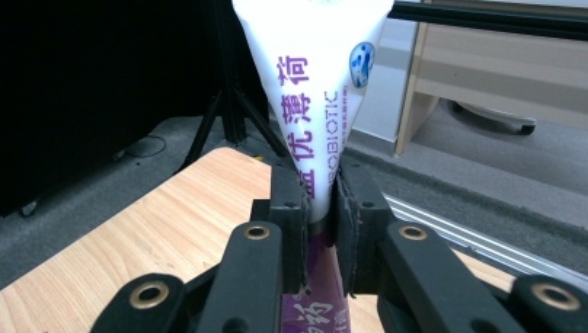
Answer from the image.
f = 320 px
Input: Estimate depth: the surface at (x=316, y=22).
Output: I'd estimate 7.3 centimeters.
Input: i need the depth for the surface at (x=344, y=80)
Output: That's 7.9 centimeters.
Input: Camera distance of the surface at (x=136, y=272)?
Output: About 36.0 centimeters.
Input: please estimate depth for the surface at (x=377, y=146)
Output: It's 149.2 centimeters away.
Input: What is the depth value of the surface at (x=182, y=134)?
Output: Its depth is about 175.9 centimeters.
